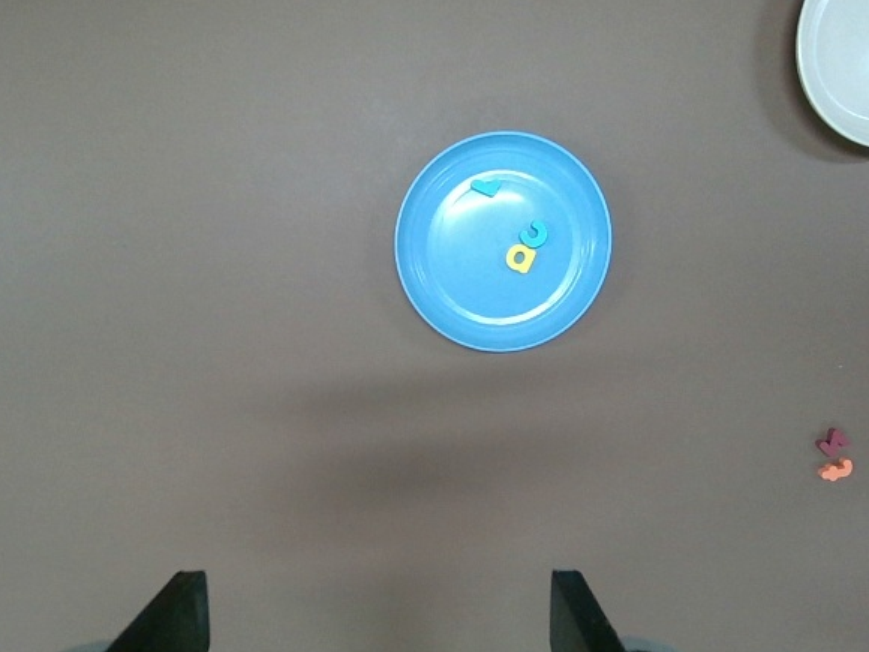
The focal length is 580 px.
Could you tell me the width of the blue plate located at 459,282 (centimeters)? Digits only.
19.7
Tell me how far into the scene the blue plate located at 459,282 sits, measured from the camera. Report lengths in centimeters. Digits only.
55.1
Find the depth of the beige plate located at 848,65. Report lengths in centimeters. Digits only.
50.9
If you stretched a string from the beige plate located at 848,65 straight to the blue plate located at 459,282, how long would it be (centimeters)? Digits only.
39.1
